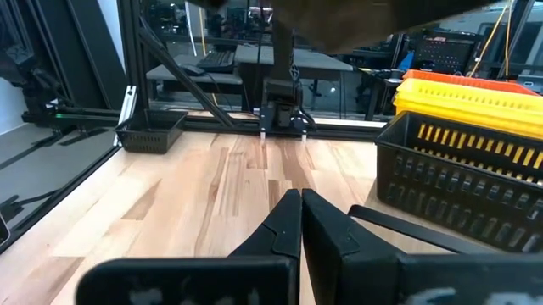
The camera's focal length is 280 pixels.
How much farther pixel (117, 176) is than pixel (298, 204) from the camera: 40.8 centimetres.
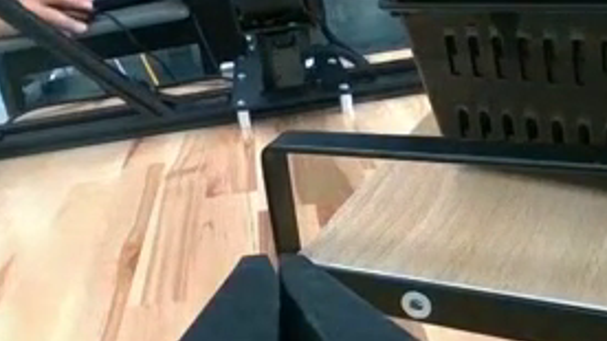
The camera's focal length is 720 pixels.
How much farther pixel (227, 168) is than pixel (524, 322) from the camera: 48.7 centimetres.
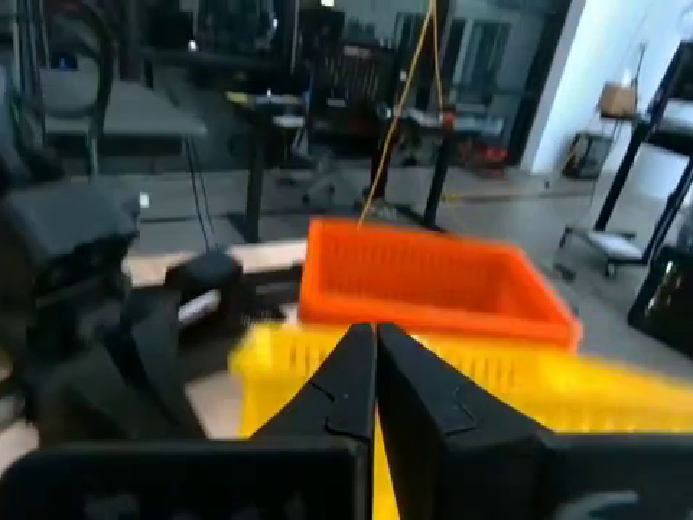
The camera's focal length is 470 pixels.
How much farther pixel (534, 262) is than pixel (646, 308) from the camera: 50.2 centimetres.
